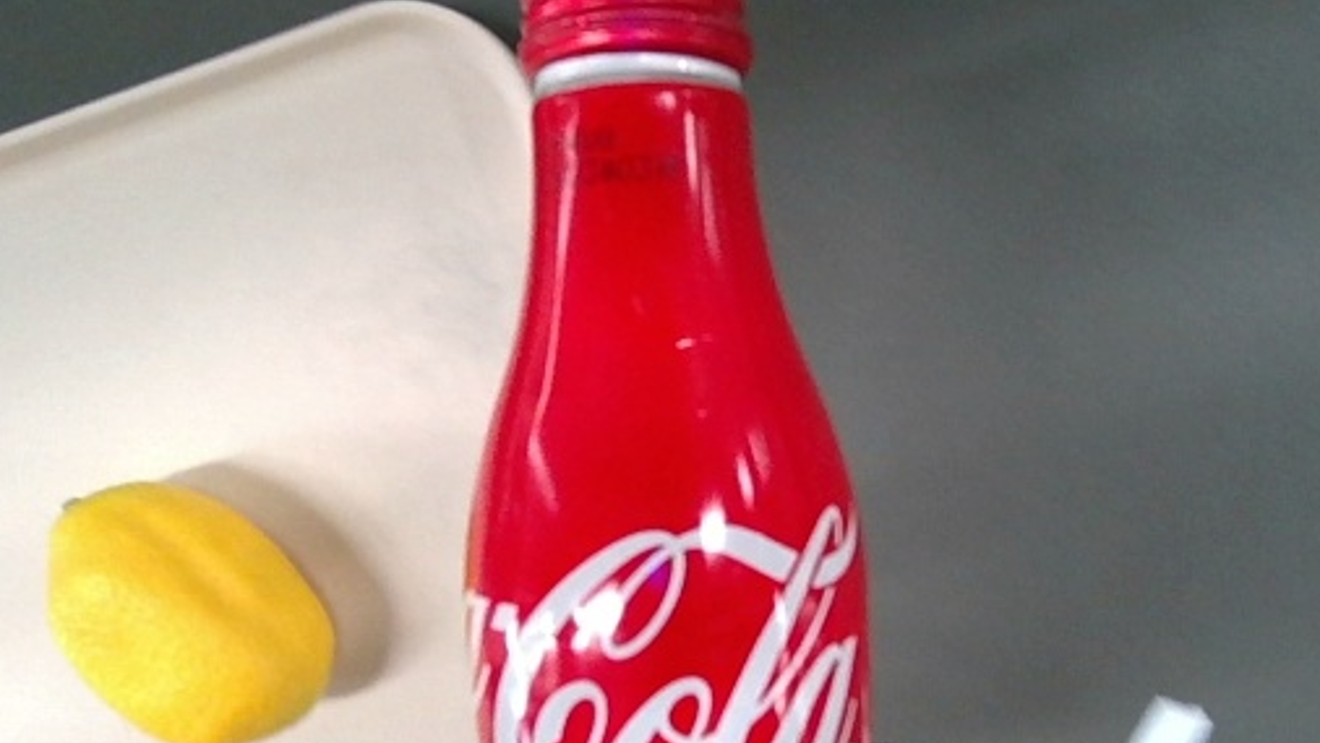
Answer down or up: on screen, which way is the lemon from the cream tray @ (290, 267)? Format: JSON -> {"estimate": "down"}
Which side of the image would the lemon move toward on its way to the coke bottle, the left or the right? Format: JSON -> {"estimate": "right"}
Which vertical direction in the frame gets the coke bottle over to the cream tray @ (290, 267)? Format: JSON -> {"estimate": "up"}
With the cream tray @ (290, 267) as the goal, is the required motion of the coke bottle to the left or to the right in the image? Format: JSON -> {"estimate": "left"}
